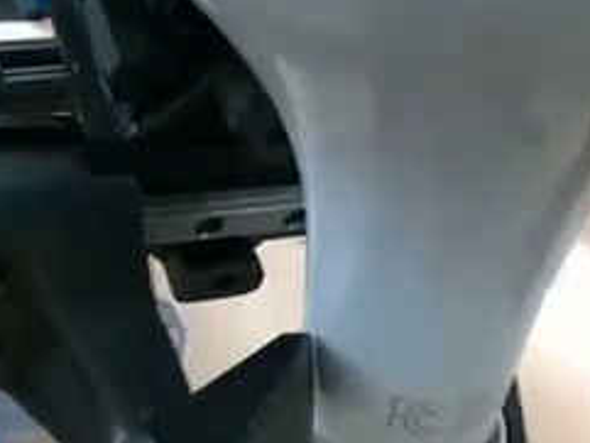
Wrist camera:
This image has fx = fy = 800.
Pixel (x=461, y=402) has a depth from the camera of ten centimetres.
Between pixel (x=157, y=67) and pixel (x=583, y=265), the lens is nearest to pixel (x=157, y=67).
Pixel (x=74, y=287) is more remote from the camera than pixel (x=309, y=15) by seven centimetres.
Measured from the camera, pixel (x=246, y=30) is eight centimetres away.
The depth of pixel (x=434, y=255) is nine centimetres.
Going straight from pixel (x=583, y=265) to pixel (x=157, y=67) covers twenty-one centimetres.
